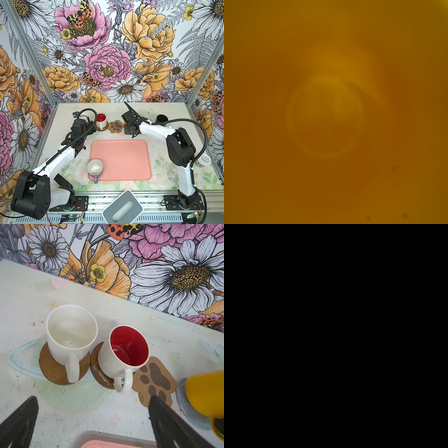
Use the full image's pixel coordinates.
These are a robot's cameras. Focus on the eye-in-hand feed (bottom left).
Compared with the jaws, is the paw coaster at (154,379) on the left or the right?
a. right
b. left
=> a.
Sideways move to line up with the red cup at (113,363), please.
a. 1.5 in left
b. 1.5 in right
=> b.
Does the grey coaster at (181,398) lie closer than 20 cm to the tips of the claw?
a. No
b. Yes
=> a.
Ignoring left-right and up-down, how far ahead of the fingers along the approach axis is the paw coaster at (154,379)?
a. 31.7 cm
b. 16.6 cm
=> b.
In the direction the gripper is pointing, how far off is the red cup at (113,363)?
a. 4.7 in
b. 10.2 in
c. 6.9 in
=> a.
